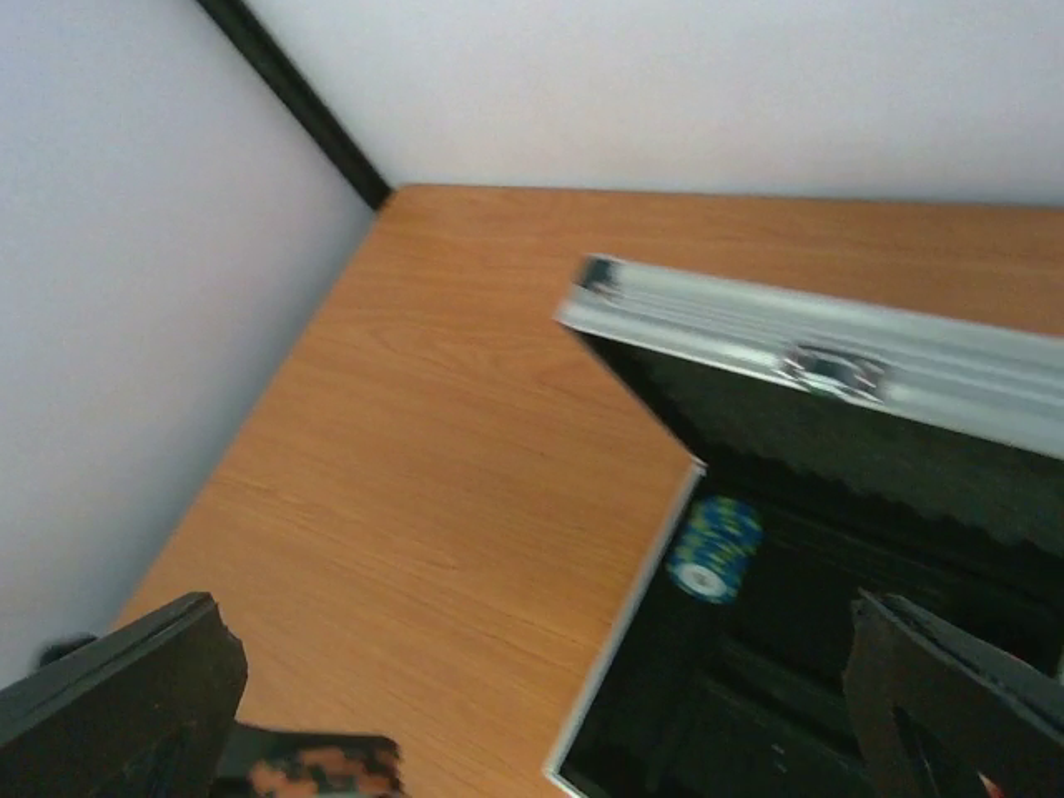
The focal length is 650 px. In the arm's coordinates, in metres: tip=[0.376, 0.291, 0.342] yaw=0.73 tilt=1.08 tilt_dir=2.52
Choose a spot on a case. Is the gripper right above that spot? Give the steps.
Case: at (888, 439)
Where the gripper would land: (773, 774)
Gap right in the image: about 0.080 m
Gap up in the image: about 0.109 m
Image right, in the arm's axes = (cos(yaw), sin(yaw)) = (cos(0.73), sin(0.73)) = (0.745, 0.667)
Image up, in the arm's axes = (-sin(yaw), cos(yaw)) = (-0.667, 0.745)
Move = gap right * image right + gap up * image up = 0.080 * (0.745, 0.667) + 0.109 * (-0.667, 0.745) = (-0.013, 0.135) m
New position = tip + move = (0.376, 0.291) + (-0.013, 0.135) = (0.363, 0.426) m
Length of the move = sqrt((-0.013)^2 + 0.135^2) = 0.136 m
Lined up (within 0.02 m)? 0.136 >= 0.02, so no
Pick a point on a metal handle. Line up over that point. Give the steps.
Metal handle: at (828, 373)
Where the gripper would land: (773, 774)
Gap right in the image: about 0.057 m
Gap up in the image: about 0.092 m
Image right, in the arm's axes = (cos(yaw), sin(yaw)) = (cos(0.73), sin(0.73)) = (0.745, 0.667)
Image up, in the arm's axes = (-sin(yaw), cos(yaw)) = (-0.667, 0.745)
Move = gap right * image right + gap up * image up = 0.057 * (0.745, 0.667) + 0.092 * (-0.667, 0.745) = (-0.019, 0.107) m
New position = tip + move = (0.376, 0.291) + (-0.019, 0.107) = (0.357, 0.398) m
Length of the move = sqrt((-0.019)^2 + 0.107^2) = 0.109 m
Already lined up (within 0.02 m)? 0.109 >= 0.02, so no
